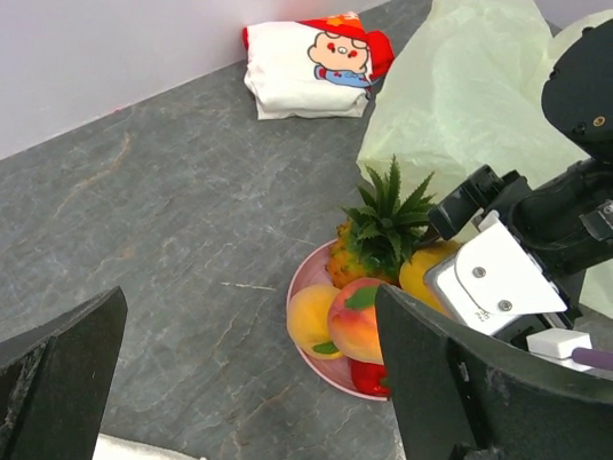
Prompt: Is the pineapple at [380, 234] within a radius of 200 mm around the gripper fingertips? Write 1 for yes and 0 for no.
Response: 0

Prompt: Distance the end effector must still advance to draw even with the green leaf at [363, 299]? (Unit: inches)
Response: About 5.0 in.

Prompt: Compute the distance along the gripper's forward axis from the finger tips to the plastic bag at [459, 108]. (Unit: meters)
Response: About 0.323 m.

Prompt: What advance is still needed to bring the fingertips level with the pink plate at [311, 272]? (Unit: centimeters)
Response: About 23.4 cm.

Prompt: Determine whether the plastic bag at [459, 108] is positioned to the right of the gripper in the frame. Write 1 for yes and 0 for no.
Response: 1

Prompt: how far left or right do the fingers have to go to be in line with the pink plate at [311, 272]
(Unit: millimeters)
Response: 72 mm right.

